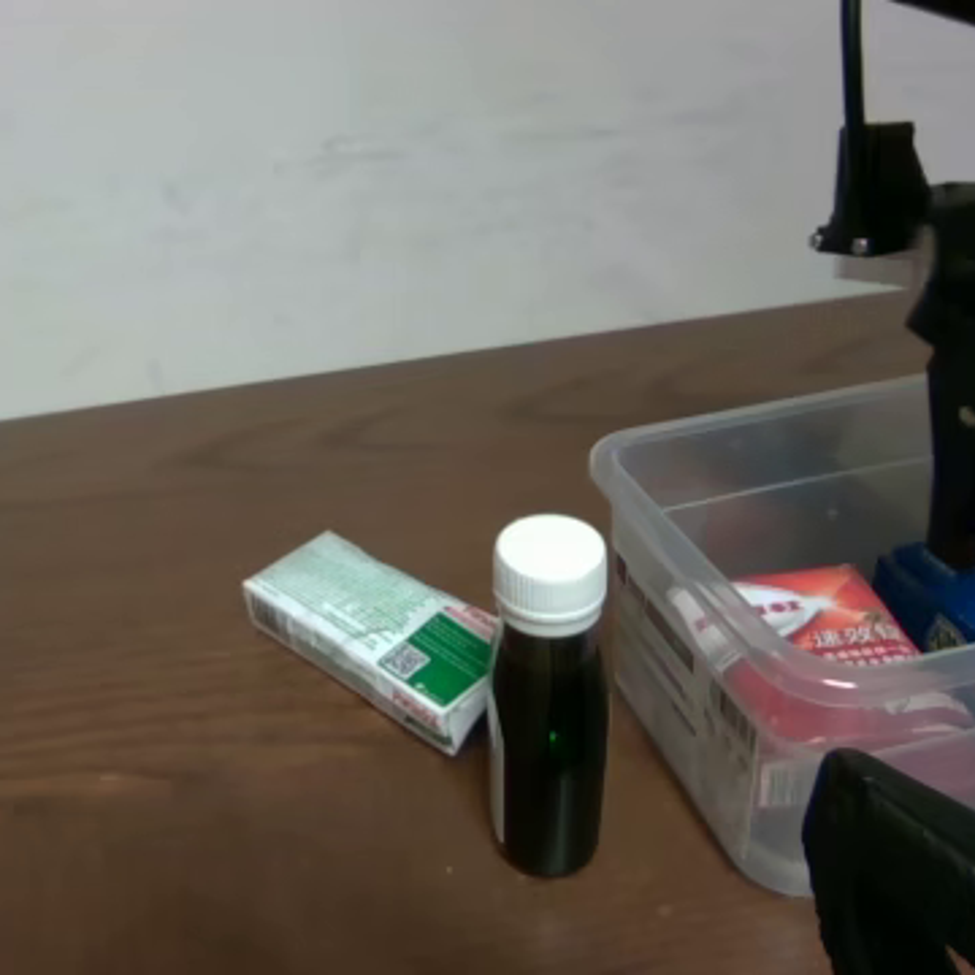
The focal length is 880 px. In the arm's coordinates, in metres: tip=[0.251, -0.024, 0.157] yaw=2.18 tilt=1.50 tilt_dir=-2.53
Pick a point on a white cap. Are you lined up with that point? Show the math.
White cap: at (551, 553)
Going straight down, the gripper lands: below the picture
Offset right in the picture ≈ 0.045 m
Offset up in the picture ≈ 0.125 m
Picture right, in the arm's axes = (cos(yaw), sin(yaw)) = (cos(2.18), sin(2.18)) = (-0.572, 0.820)
Picture up, in the arm's axes = (-sin(yaw), cos(yaw)) = (-0.820, -0.572)
Move = offset right × picture right + offset up × picture up = 0.045 × (-0.572, 0.820) + 0.125 × (-0.820, -0.572) = (-0.128, -0.035) m
New position = tip + move = (0.251, -0.024) + (-0.128, -0.035) = (0.123, -0.059) m
Length of the move = √((-0.128)² + (-0.035)²) = 0.133 m
Lined up (within 0.02 m)? 0.133 ≥ 0.02, so no
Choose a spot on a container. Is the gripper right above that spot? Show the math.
Container: at (767, 488)
Going straight down, the gripper lands: below the picture
Offset right in the picture ≈ 0.144 m
Offset up in the picture ≈ 0.222 m
Picture right, in the arm's axes = (cos(yaw), sin(yaw)) = (cos(2.18), sin(2.18)) = (-0.572, 0.820)
Picture up, in the arm's axes = (-sin(yaw), cos(yaw)) = (-0.820, -0.572)
Move = offset right × picture right + offset up × picture up = 0.144 × (-0.572, 0.820) + 0.222 × (-0.820, -0.572) = (-0.264, -0.009) m
New position = tip + move = (0.251, -0.024) + (-0.264, -0.009) = (-0.013, -0.033) m
Length of the move = √((-0.264)² + (-0.009)²) = 0.264 m
Lined up (within 0.02 m)? 0.264 ≥ 0.02, so no
